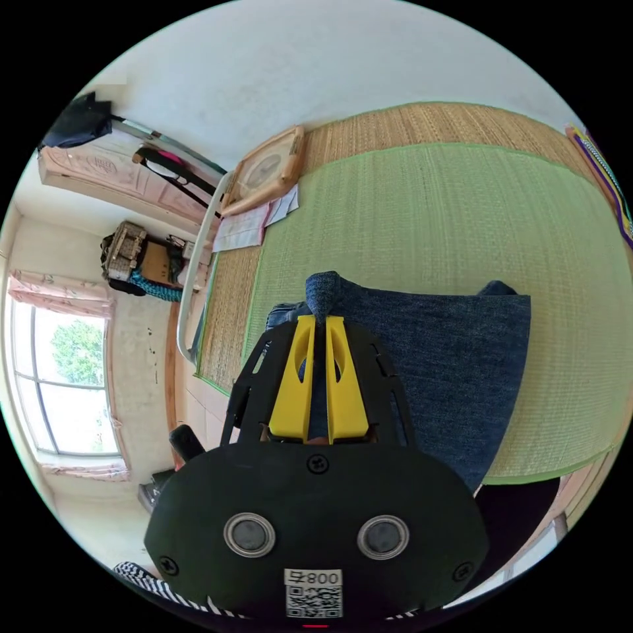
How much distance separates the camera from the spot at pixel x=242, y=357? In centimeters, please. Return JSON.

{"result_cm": 68.1}

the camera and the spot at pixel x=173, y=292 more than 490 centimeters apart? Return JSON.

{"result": false}

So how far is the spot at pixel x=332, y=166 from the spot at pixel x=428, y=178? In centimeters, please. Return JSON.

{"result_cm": 38.3}

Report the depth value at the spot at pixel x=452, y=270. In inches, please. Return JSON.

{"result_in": 14.6}

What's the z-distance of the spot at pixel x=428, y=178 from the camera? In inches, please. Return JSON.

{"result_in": 15.6}

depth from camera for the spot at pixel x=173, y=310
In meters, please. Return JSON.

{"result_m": 2.888}

